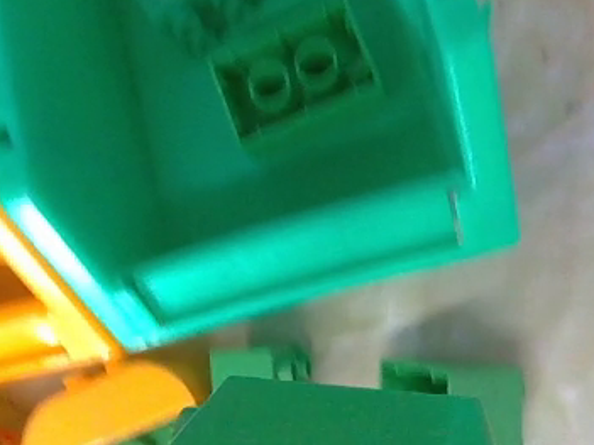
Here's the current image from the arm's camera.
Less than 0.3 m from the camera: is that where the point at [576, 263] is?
Yes
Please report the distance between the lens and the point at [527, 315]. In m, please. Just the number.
0.203
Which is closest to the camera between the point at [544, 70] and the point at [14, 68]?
point at [14, 68]
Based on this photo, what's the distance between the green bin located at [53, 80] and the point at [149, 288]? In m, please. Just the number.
0.064
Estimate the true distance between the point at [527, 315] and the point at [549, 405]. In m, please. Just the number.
0.028
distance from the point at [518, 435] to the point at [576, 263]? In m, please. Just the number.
0.055
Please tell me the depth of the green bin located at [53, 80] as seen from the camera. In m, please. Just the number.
0.184
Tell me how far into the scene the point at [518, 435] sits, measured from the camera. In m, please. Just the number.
0.187
